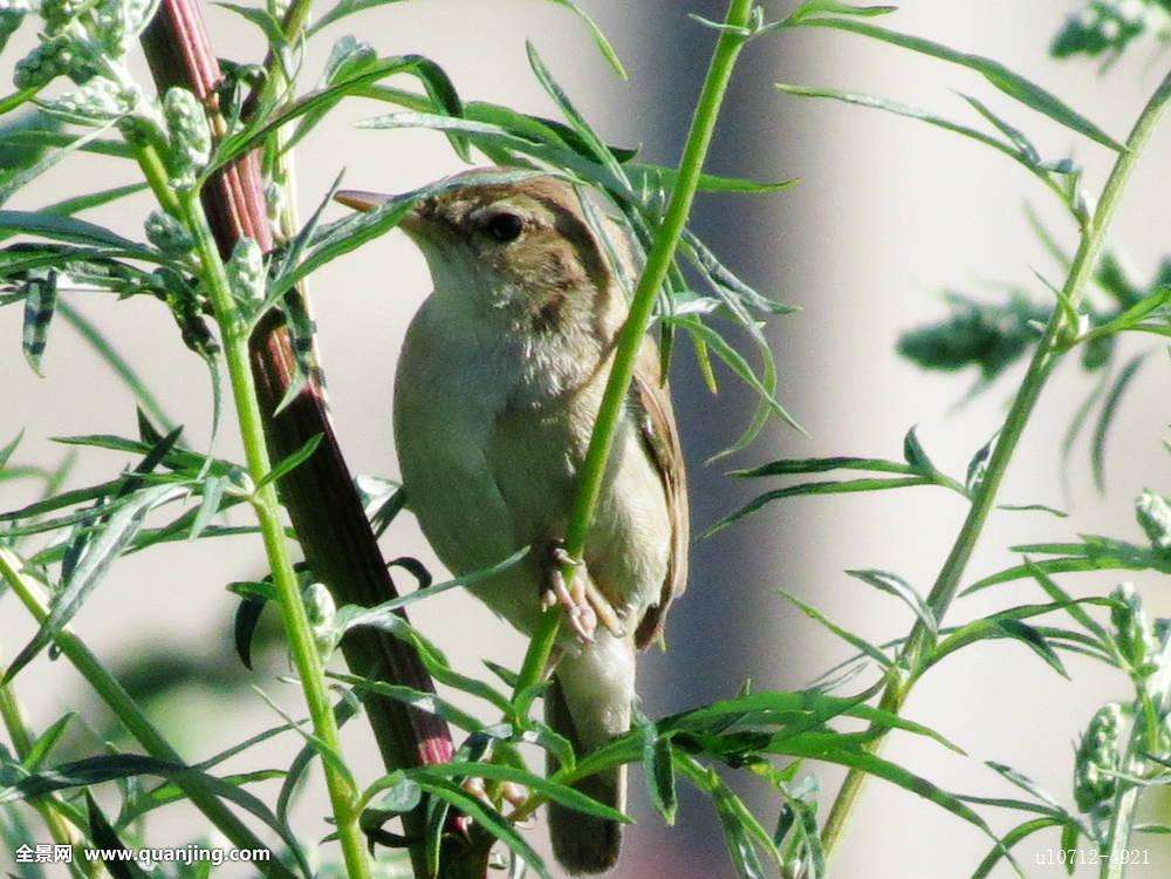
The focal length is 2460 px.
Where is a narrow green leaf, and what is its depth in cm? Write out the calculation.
Pixel: (980, 67)
Opposite edges: (791, 22), (1123, 147)
Size in pixels = √((1123 - 791)² + (147 - 22)²) = 355 px
Actual size ≈ 5.9 cm
Depth = focal length · actual size / size in pixels = 2460 · 5.9 / 355 = 40.9 cm
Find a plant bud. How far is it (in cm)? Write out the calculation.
Pixel: (1097, 758)
Opposite edges: (1086, 811), (1111, 702)
Size in pixels = √((1111 - 1086)² + (811 - 702)²) = 112 px
Actual size ≈ 1.9 cm
Depth = focal length · actual size / size in pixels = 2460 · 1.9 / 112 = 41.7 cm
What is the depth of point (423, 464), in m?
0.63
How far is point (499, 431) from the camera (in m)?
0.63
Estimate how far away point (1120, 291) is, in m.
0.54
